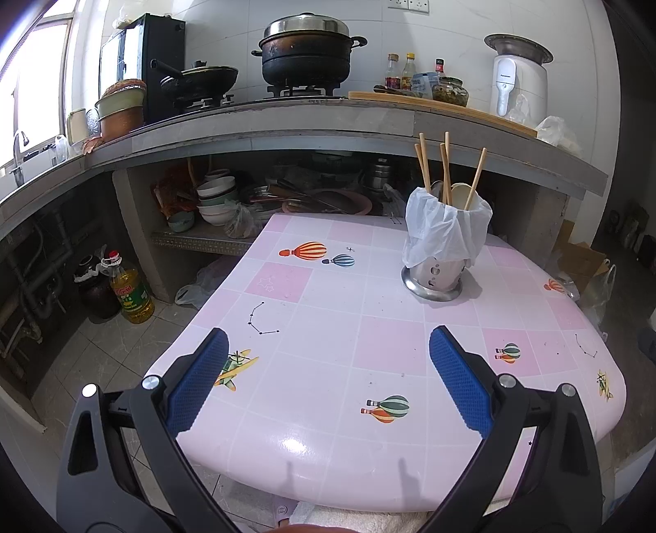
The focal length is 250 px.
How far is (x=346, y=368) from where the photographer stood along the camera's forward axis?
296 millimetres

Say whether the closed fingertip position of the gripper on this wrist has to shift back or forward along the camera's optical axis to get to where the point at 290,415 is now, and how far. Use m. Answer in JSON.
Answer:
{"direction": "forward", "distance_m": 0.107}

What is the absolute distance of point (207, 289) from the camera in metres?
1.033

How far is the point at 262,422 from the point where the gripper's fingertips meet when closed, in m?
0.187

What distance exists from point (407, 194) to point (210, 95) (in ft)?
2.581

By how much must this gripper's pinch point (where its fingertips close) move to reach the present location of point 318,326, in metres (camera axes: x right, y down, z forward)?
(-0.016, 0.060, 0.224)

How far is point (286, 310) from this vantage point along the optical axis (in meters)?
0.379

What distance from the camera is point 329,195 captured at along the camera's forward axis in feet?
2.645

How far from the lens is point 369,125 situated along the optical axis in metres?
0.444

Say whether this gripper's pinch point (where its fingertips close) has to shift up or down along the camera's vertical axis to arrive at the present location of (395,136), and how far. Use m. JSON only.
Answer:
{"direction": "up", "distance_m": 0.282}

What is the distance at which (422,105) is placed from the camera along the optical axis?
0.409 meters

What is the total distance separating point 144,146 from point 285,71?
1.501 ft

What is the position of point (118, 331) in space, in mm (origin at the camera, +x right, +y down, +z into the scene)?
(-979, 329, 826)

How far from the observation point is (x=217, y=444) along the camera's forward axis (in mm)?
196

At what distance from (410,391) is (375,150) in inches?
18.57

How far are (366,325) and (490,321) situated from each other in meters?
0.215

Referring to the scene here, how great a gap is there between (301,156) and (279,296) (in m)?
0.723

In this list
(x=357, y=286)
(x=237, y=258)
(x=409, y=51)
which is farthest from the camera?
(x=237, y=258)

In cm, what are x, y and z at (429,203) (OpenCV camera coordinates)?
(14.1, -8.1, 33.4)

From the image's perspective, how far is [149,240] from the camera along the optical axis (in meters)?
0.837

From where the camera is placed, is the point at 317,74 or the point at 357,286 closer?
the point at 357,286

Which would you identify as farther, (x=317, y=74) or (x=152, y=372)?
(x=317, y=74)

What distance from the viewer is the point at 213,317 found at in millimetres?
357

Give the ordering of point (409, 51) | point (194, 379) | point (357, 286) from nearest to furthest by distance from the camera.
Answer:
1. point (194, 379)
2. point (357, 286)
3. point (409, 51)

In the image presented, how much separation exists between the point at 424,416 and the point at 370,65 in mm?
1092

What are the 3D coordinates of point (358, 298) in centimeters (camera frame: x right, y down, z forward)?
(4.7, 6.0, 40.5)

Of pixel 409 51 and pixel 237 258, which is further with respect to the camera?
pixel 237 258
